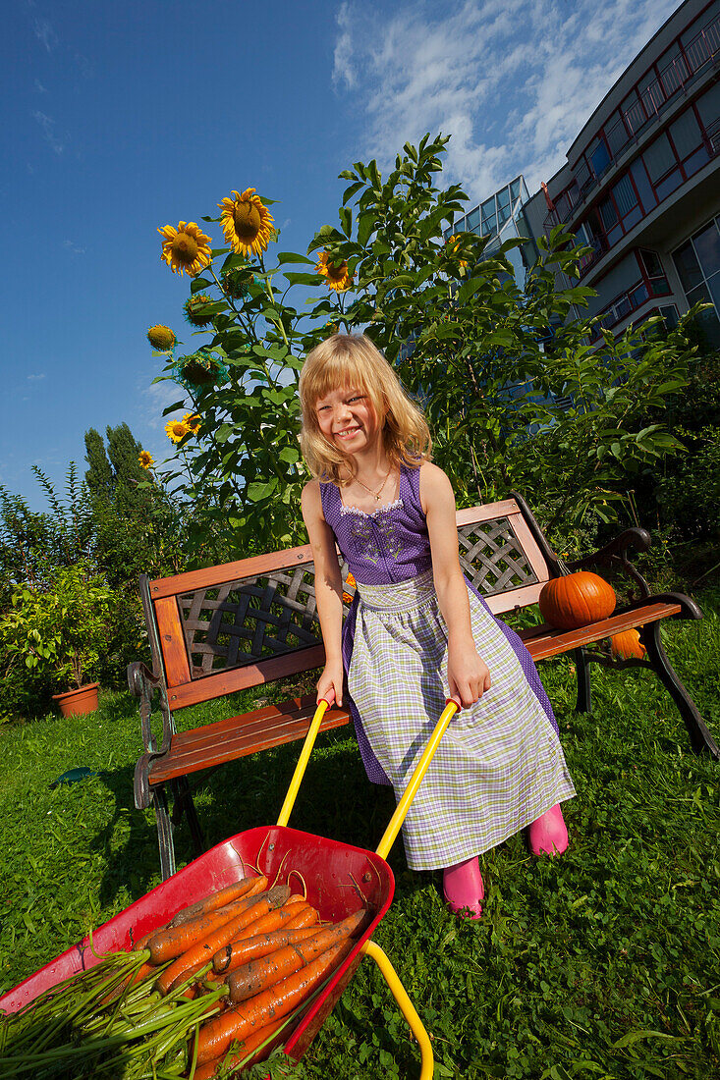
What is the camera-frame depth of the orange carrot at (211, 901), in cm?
132.6
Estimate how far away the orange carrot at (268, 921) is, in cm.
125.6
